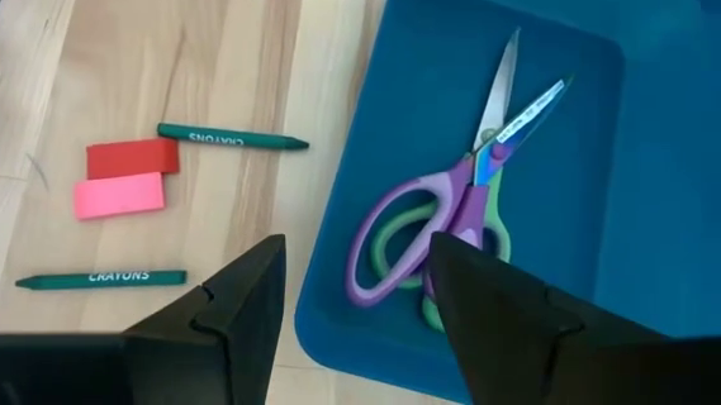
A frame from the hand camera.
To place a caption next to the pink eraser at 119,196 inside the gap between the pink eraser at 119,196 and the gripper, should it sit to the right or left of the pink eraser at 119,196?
right
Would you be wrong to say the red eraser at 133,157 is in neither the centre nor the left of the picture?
yes
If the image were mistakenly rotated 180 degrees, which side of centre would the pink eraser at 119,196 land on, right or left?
right
